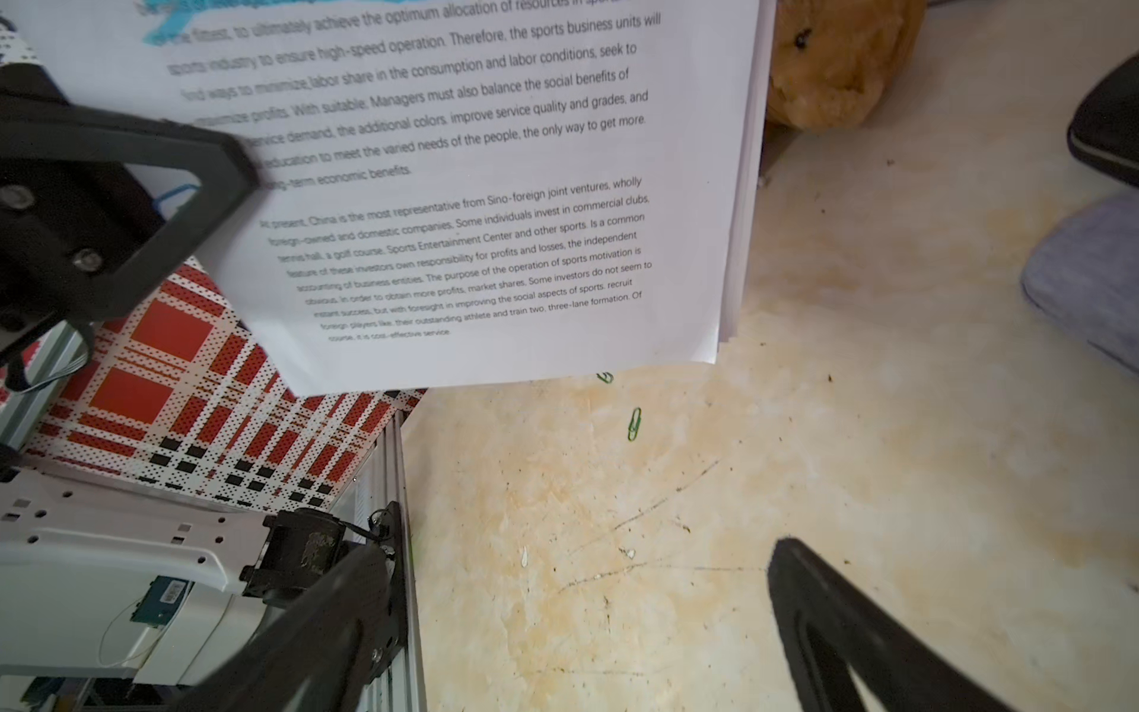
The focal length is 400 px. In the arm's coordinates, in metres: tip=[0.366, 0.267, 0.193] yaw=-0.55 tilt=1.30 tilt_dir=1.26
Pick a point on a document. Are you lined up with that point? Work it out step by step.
Document: pixel (504, 156)
Where the gripper would land, going straight down: (816, 667)
Gap right in the picture ~ 0.010 m (as if seen from straight overhead; perspective puts the point's pixel left of the landing spot)
Gap up in the picture ~ 0.113 m
Picture right, in the arm's axes = (cos(yaw), sin(yaw)) = (cos(-0.55), sin(-0.55)) = (0.853, -0.523)
Picture up, in the arm's axes = (-sin(yaw), cos(yaw)) = (0.523, 0.853)
Move = gap right * picture right + gap up * picture up = 0.010 * (0.853, -0.523) + 0.113 * (0.523, 0.853) = (0.068, 0.091) m
Goal = tip + move = (0.366, 0.267) + (0.068, 0.091) = (0.434, 0.358) m
Length of the move = sqrt(0.068**2 + 0.091**2) = 0.114 m
Lined up (within 0.02 m)? 0.114 >= 0.02, so no
